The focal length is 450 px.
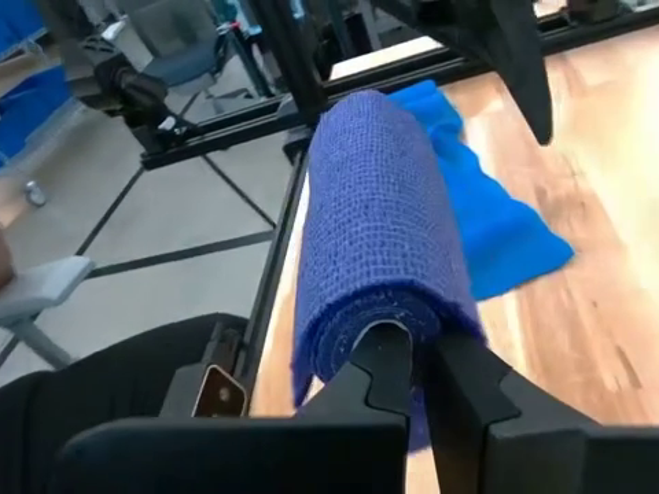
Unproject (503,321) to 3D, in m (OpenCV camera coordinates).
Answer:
(0.115, 0.050, 0.283)

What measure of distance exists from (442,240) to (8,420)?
70.5cm

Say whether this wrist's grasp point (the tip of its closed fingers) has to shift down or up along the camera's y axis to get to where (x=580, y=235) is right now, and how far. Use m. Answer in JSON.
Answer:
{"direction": "up", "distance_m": 0.027}

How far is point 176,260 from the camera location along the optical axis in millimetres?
2077

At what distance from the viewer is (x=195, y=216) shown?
2.303 m

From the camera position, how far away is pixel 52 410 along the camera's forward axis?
596 millimetres

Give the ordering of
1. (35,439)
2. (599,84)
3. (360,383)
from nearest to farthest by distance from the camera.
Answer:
(360,383) → (599,84) → (35,439)

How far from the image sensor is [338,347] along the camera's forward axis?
94 mm

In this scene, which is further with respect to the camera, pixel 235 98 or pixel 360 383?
pixel 235 98

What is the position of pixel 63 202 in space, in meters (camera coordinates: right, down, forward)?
(-1.731, -0.292, 3.083)

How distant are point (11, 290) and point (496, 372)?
795mm

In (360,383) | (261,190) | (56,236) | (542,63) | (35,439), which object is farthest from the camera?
(56,236)

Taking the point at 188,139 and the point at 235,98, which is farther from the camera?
the point at 235,98

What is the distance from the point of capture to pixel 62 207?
303.4 centimetres

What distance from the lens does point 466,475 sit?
6.6 cm

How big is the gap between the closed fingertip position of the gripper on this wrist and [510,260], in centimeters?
23.5

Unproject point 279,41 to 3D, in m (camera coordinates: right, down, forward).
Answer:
(-0.058, -0.242, 0.532)

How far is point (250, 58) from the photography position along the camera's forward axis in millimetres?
2443

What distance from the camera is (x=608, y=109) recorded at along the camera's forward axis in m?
0.393

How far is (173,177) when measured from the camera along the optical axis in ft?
8.995

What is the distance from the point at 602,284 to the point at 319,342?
9.99 inches

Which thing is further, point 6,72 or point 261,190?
point 6,72

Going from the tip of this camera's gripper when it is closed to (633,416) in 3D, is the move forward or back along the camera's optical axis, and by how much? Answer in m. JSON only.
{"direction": "forward", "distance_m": 0.106}

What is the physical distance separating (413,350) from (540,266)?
0.818ft

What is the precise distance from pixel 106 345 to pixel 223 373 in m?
1.764

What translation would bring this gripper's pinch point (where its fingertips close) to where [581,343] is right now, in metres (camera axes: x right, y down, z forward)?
(0.130, 0.039, 0.144)

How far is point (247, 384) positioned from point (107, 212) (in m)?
2.725
